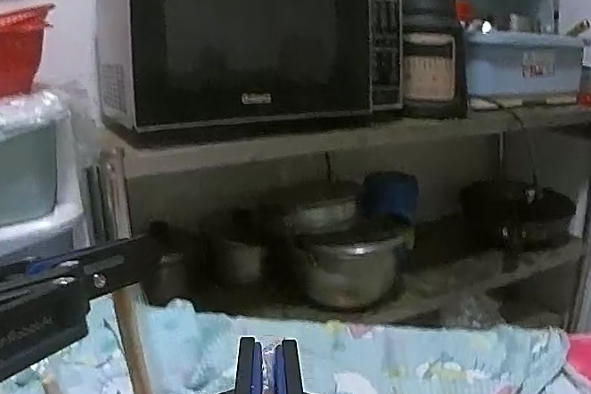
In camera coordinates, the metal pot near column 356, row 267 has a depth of 0.975 m.
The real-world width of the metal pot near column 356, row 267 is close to 0.188 m.
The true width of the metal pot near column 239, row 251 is 0.114 m.
